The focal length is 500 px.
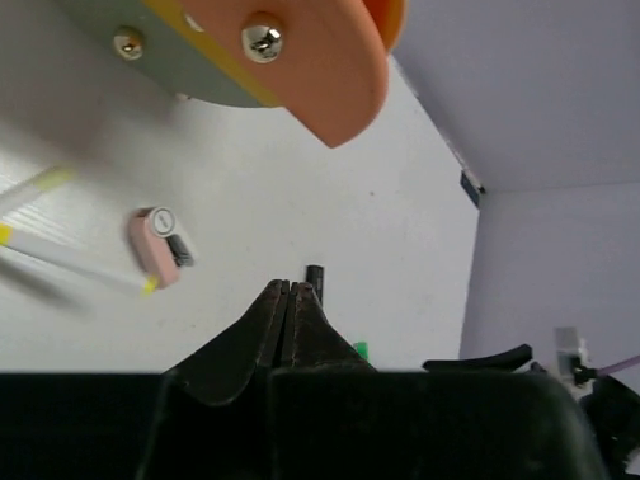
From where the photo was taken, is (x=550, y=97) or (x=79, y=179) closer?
(x=79, y=179)

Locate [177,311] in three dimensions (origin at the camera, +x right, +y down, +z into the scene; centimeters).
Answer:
(-12.8, 6.4, 44.3)

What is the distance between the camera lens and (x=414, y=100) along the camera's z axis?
2.710 ft

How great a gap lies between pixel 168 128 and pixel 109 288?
0.15 meters

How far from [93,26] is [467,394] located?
0.39 metres

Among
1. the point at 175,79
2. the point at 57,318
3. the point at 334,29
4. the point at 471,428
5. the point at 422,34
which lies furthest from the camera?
the point at 422,34

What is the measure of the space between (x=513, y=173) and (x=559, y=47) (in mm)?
342

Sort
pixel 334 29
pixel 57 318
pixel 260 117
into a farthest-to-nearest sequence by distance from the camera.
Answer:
pixel 260 117
pixel 57 318
pixel 334 29

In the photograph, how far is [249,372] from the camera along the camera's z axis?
3.15 inches

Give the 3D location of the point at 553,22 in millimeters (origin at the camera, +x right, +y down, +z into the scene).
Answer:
(313, -292, 668)

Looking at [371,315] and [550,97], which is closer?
[371,315]

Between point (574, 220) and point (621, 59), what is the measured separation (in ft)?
1.21

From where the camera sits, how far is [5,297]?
332mm

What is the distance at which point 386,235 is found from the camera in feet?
2.43

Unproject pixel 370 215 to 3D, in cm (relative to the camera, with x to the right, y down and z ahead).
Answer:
(7.0, -3.5, 70.5)

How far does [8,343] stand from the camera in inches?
13.12

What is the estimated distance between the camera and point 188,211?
1.496ft

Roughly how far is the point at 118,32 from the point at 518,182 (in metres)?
0.89

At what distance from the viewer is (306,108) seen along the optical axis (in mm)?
293

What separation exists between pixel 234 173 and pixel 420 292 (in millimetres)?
436

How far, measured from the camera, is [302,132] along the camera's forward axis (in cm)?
59.0

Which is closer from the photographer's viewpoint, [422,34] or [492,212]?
[422,34]

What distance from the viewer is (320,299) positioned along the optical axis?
1.961 ft
